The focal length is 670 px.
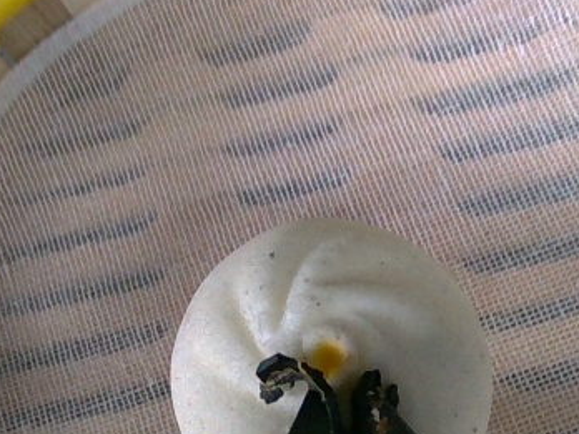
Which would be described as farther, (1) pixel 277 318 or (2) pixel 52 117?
(2) pixel 52 117

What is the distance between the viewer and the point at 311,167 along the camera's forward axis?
167mm

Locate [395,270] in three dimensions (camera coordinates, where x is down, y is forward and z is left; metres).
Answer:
(0.008, 0.102, -0.016)

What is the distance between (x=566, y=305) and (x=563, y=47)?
6.3 centimetres

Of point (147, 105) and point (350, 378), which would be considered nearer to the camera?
point (350, 378)

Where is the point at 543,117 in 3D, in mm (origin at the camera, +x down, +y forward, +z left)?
(-24, 164, -61)

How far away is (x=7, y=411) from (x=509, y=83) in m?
0.144

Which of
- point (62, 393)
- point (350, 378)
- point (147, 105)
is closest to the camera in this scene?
point (350, 378)

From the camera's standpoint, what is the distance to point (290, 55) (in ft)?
0.574

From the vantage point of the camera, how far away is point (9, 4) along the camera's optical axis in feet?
0.492

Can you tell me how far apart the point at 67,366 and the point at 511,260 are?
108 millimetres

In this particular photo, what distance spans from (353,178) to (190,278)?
0.153 feet

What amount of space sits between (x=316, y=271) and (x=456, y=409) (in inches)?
1.15

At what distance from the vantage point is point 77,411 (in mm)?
152

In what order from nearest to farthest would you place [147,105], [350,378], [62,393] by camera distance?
[350,378] < [62,393] < [147,105]

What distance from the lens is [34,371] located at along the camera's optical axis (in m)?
0.155

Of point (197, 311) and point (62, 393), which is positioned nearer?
point (197, 311)

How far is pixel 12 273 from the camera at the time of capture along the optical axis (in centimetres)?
16.2

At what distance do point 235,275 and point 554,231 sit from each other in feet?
0.286

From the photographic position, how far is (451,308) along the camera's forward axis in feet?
0.336

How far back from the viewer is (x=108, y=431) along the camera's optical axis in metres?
0.149

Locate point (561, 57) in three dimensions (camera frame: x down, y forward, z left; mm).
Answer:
(-38, 165, -66)

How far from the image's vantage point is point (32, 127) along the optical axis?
0.539 feet
